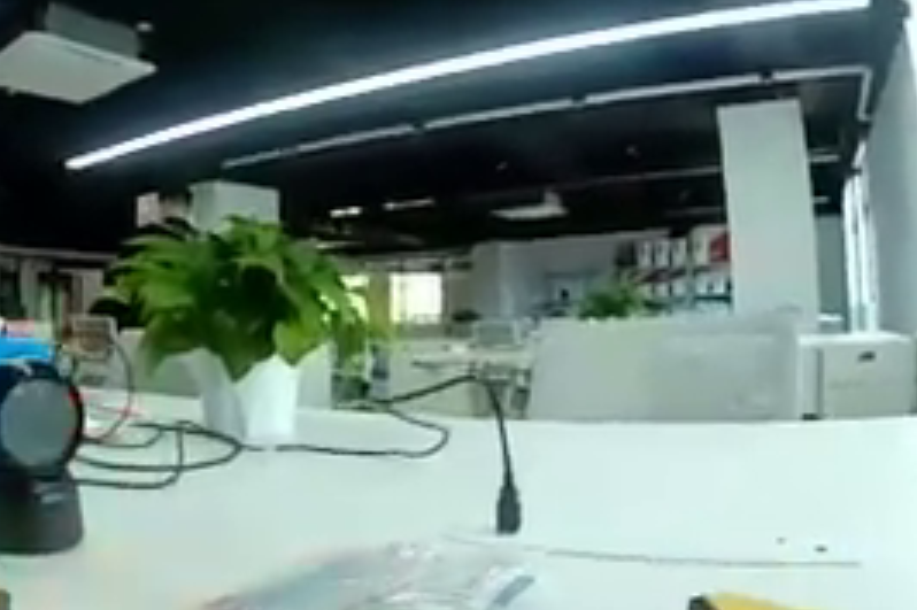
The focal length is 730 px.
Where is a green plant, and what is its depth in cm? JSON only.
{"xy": [249, 294], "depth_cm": 93.6}
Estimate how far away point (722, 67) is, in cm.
434.8
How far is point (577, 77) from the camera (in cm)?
458.0
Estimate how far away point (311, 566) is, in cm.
40.5
